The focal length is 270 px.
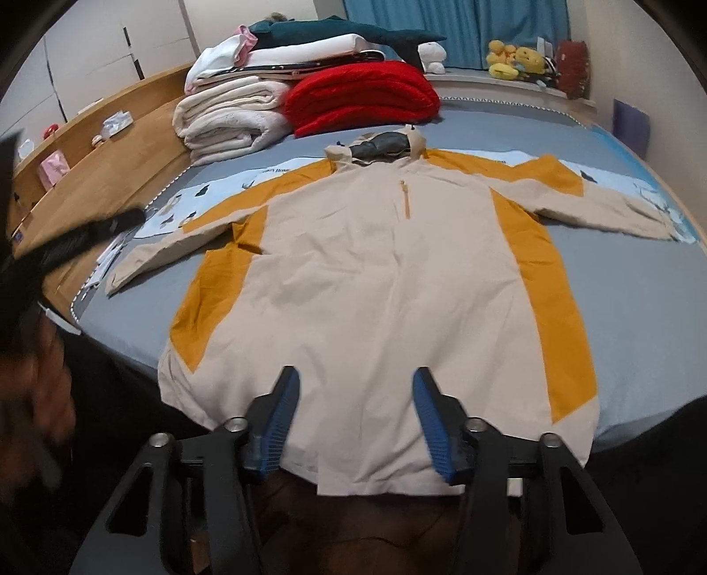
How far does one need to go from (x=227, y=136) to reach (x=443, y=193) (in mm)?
963

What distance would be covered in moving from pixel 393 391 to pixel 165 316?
17.24 inches

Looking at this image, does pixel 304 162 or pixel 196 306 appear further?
pixel 304 162

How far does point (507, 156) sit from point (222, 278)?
72.2 centimetres

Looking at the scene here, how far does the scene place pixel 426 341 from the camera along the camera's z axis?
0.911 feet

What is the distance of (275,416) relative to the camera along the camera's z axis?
0.084 m

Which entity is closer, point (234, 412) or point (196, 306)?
point (234, 412)

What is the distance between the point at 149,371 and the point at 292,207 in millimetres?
423

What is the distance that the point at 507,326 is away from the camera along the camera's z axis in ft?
0.900

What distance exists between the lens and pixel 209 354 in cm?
33.9

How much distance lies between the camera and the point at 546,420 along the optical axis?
0.662ft

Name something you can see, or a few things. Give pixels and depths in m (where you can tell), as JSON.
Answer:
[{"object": "light printed sheet", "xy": [212, 195], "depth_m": 0.744}, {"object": "grey bed", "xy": [641, 310]}, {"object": "wooden headboard shelf", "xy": [89, 146]}, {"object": "red quilt", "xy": [363, 95], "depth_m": 0.749}]

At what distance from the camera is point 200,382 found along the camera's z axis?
0.315 metres

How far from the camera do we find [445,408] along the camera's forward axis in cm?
8.8

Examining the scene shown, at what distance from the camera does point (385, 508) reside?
45.8cm

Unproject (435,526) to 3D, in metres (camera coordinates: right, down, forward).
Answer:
(0.170, 0.470, 0.402)

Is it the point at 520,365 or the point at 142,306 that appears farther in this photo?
the point at 142,306

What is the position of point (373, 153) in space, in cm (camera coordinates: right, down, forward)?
(4.8, -34.7, 58.6)
